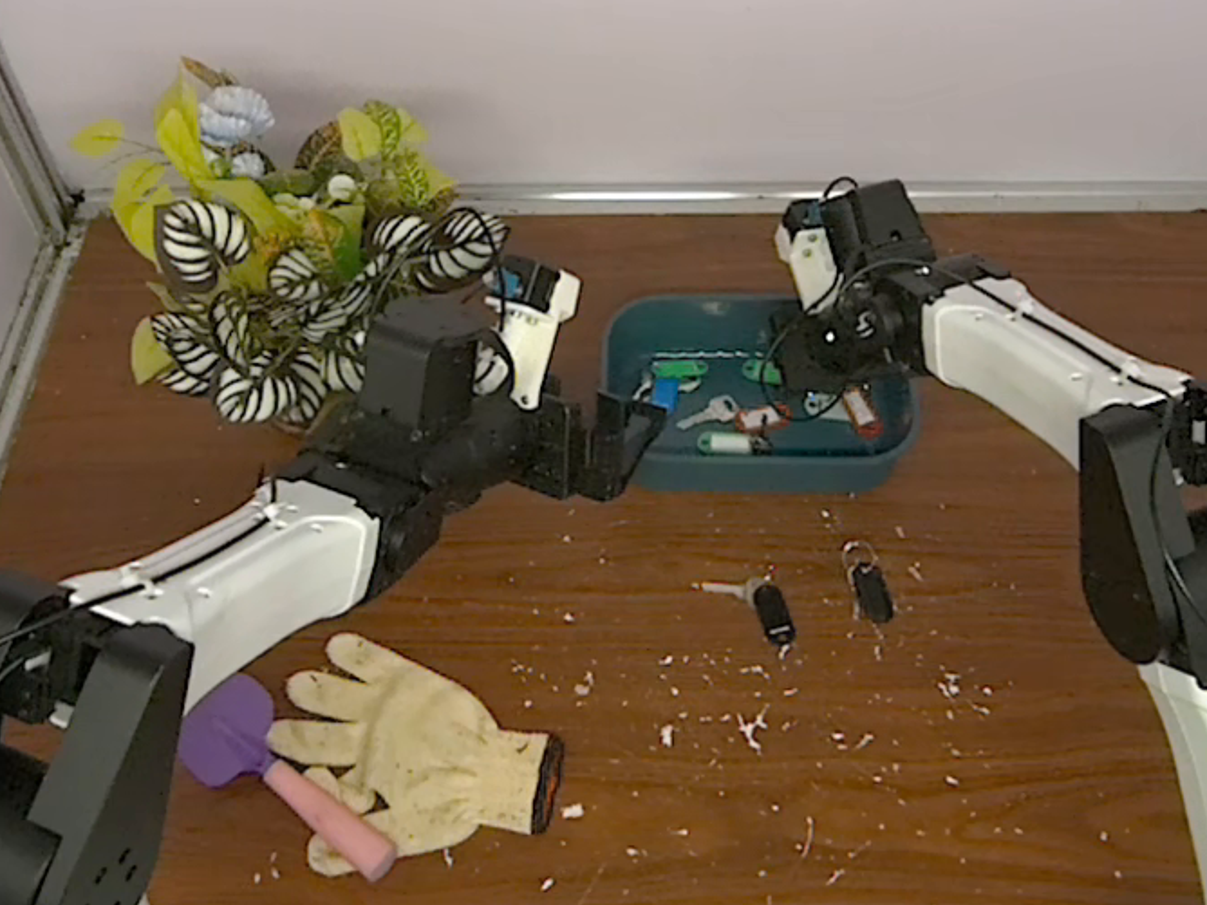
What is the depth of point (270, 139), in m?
0.994
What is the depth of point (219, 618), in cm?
55.0
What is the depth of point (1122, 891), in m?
0.845
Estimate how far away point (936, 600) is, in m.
0.976
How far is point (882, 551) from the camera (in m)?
1.001
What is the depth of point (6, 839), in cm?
47.1
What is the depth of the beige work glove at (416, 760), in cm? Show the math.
True size ≈ 20.4 cm
Edges: (287, 694), (544, 827)
Size in pixels = √((544 - 287)² + (827 - 694)²) = 289 px
Focal length ≈ 1310 px
Depth = focal length · true size / size in pixels = 1310 · 20.4 / 289 = 92.5 cm
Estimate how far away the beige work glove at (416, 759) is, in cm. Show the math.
True size ≈ 10.0 cm
Edges: (380, 828), (452, 690)
Size in pixels = √((452 - 380)² + (828 - 690)²) = 156 px
Depth = focal length · true size / size in pixels = 1310 · 10.0 / 156 = 84.0 cm
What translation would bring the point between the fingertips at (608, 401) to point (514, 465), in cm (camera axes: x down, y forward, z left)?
3.2, -10.3, 5.9
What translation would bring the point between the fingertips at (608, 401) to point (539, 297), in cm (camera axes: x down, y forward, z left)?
-7.2, -10.0, 4.3
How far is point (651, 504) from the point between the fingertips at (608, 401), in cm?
14.6
